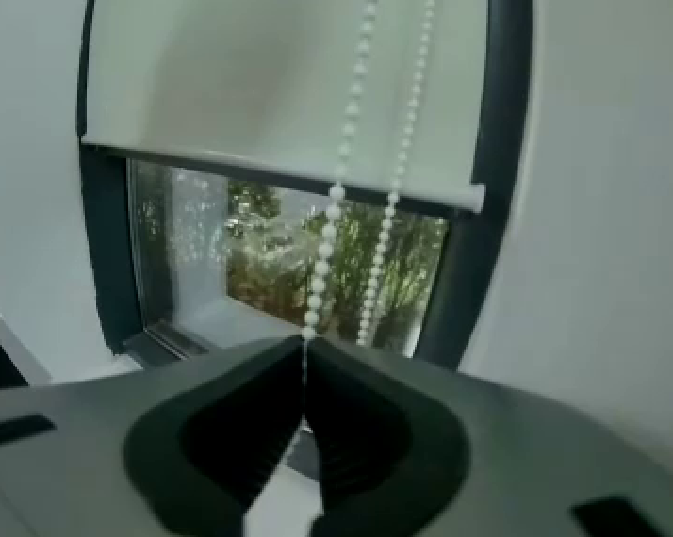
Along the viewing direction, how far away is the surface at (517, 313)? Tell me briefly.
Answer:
Estimated at 237 millimetres.
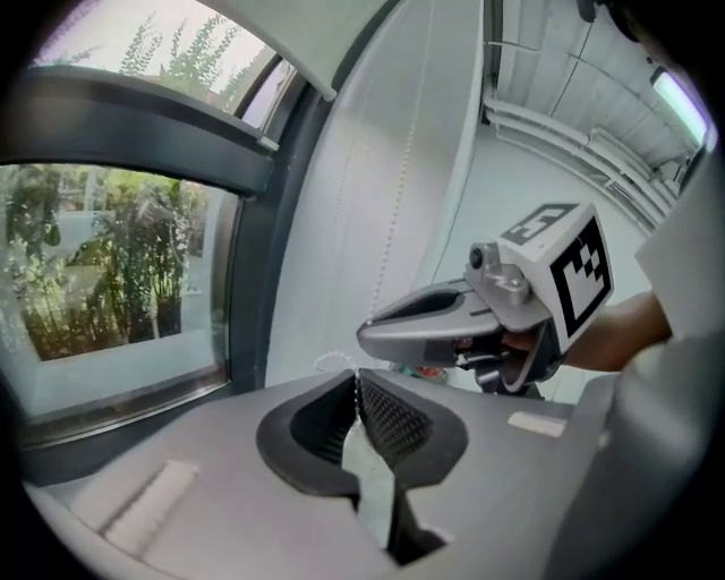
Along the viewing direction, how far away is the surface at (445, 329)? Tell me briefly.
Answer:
Estimated at 99 millimetres.
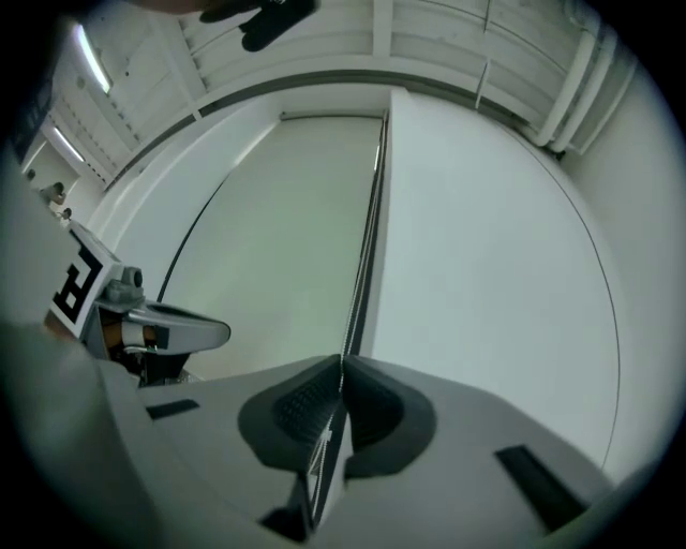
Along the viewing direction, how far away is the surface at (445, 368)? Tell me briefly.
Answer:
Estimated at 129 millimetres.
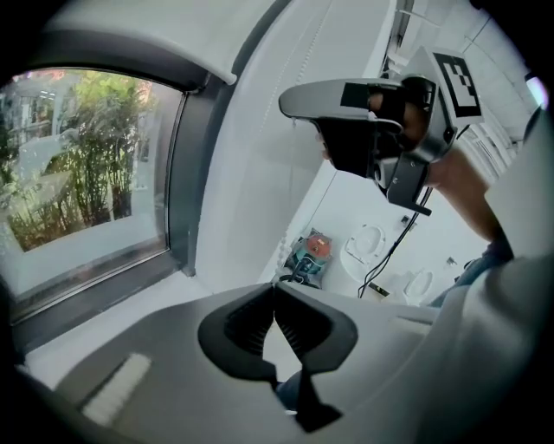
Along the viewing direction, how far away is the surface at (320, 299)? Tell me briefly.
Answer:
Estimated at 73 millimetres.
